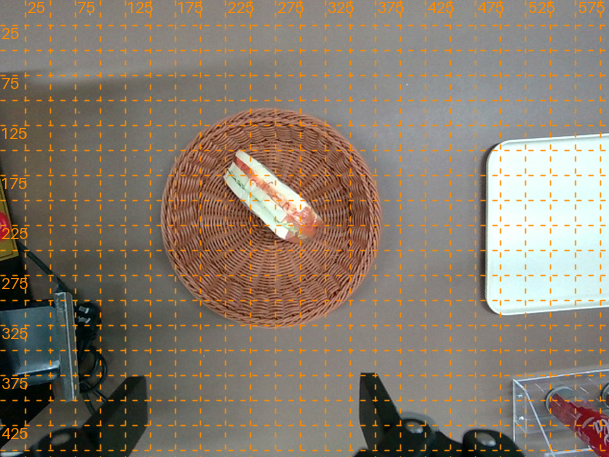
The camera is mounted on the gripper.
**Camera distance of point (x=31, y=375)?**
513 mm

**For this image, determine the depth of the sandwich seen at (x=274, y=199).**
433 mm

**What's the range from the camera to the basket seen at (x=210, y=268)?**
533 mm

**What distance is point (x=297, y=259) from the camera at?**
543 mm

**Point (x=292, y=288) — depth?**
549 mm

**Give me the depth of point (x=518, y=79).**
525 mm

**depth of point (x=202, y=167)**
500 mm

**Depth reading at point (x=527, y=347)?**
590 mm

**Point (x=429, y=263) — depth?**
563 mm

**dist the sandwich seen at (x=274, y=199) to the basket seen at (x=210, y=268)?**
169 mm

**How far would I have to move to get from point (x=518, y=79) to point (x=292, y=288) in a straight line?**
443 mm

